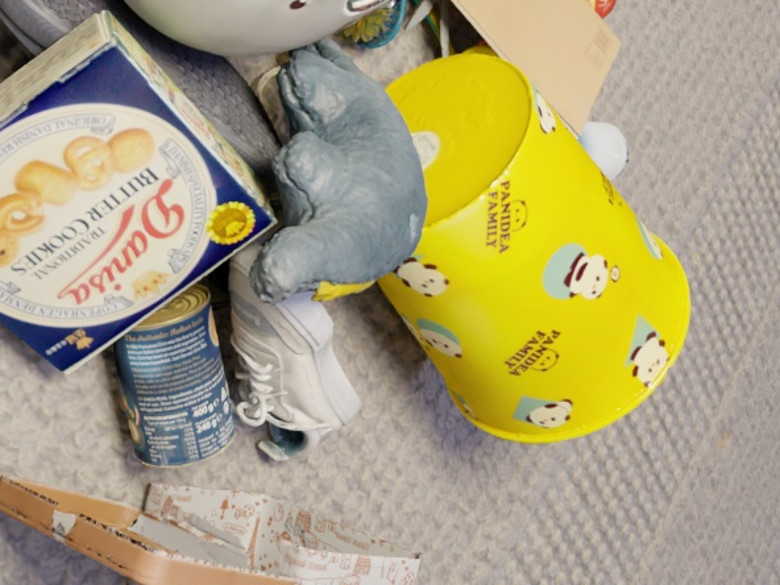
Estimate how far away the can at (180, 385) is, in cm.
85.7
